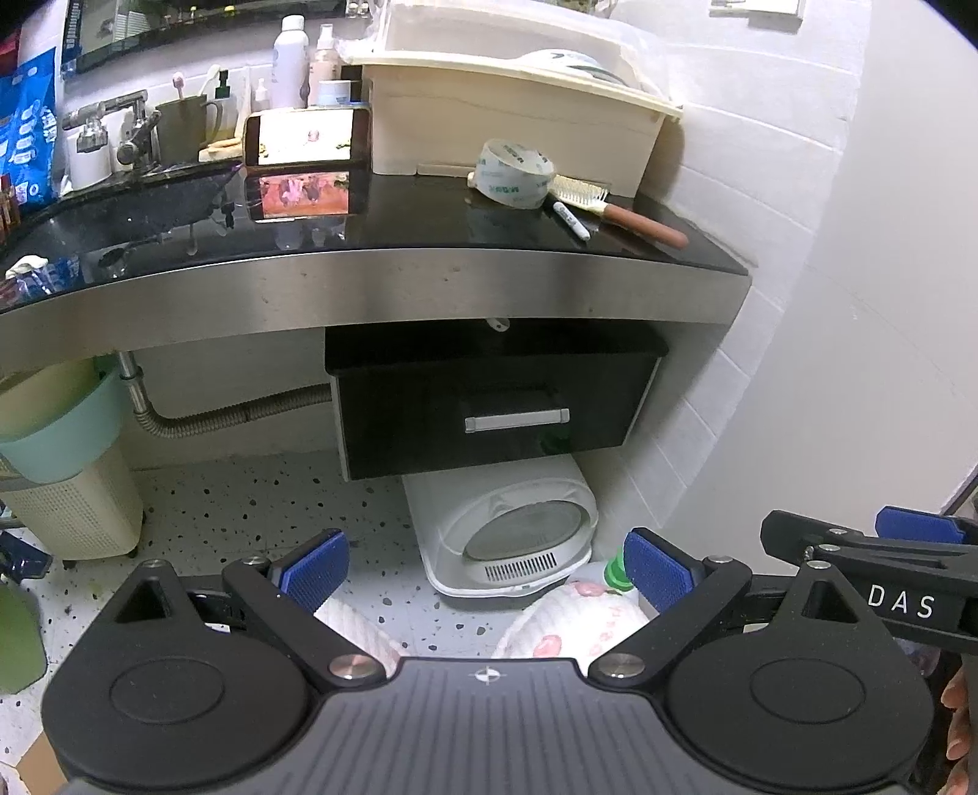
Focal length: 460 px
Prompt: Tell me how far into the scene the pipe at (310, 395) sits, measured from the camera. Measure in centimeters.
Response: 83.8 centimeters from the camera.

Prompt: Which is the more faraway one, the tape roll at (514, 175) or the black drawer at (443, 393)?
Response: The black drawer, I'd say.

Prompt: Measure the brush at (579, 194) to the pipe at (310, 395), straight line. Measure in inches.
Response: Estimated: 24.7 inches.

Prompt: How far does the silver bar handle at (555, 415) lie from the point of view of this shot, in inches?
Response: 25.0 inches or so.

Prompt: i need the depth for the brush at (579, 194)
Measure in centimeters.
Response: Roughly 43.6 centimeters from the viewpoint.

